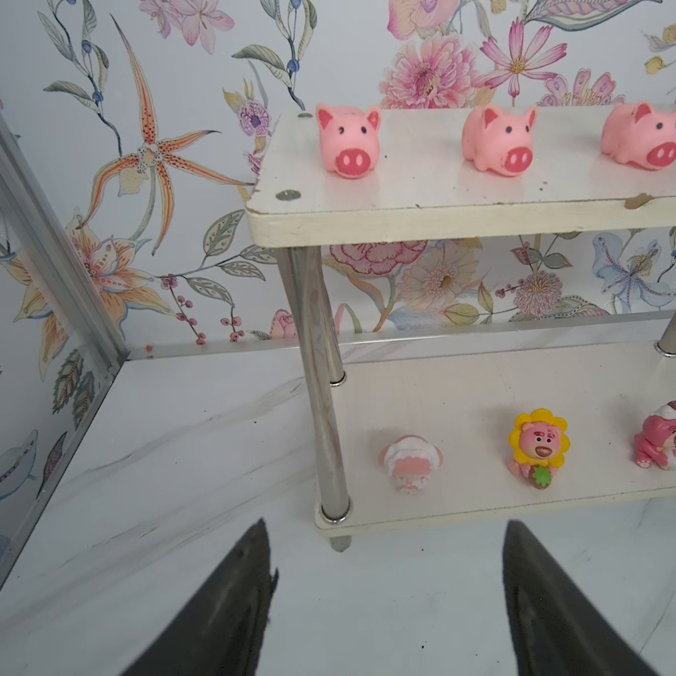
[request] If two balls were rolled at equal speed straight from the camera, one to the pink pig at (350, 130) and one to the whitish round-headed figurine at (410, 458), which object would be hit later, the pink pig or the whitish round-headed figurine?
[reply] The whitish round-headed figurine
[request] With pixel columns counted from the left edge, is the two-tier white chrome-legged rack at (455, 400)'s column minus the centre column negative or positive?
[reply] Positive
